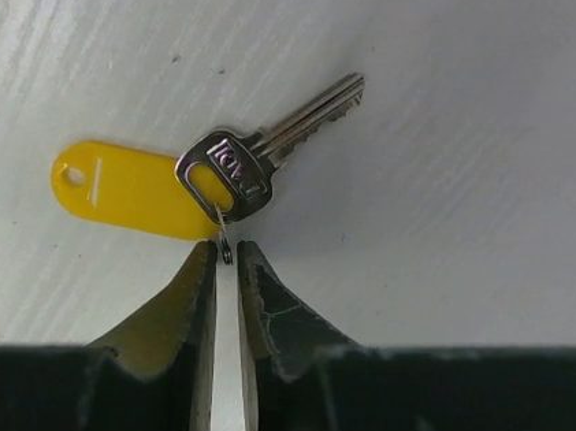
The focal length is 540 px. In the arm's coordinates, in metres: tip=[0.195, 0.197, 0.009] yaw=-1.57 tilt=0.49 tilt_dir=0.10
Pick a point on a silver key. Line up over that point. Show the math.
Silver key: at (244, 162)
Spot straight below the gripper: (227, 248)
Gap right in the picture ~ 0.004 m
Gap up in the picture ~ 0.027 m
Picture right, in the arm's axes = (cos(yaw), sin(yaw)) = (cos(-1.57), sin(-1.57)) = (0.001, -1.000)
Picture up, in the arm's axes = (-sin(yaw), cos(yaw)) = (1.000, 0.001)
Move = gap right * picture right + gap up * picture up = 0.004 * (0.001, -1.000) + 0.027 * (1.000, 0.001) = (0.027, -0.004) m
Goal = tip + move = (0.195, 0.197) + (0.027, -0.004) = (0.222, 0.193) m
Length of the move = sqrt(0.027**2 + (-0.004)**2) = 0.027 m
Lined up before the move (within 0.02 m)? 0.027 >= 0.02, so no
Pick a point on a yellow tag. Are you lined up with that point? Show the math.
Yellow tag: at (104, 182)
Spot straight below the gripper: (227, 248)
Gap right in the picture ~ -0.033 m
Gap up in the picture ~ 0.020 m
Picture right, in the arm's axes = (cos(yaw), sin(yaw)) = (cos(-1.57), sin(-1.57)) = (0.001, -1.000)
Picture up, in the arm's axes = (-sin(yaw), cos(yaw)) = (1.000, 0.001)
Move = gap right * picture right + gap up * picture up = -0.033 * (0.001, -1.000) + 0.020 * (1.000, 0.001) = (0.020, 0.033) m
Goal = tip + move = (0.195, 0.197) + (0.020, 0.033) = (0.215, 0.230) m
Length of the move = sqrt(0.020**2 + 0.033**2) = 0.039 m
Lined up (within 0.02 m)? 0.039 >= 0.02, so no
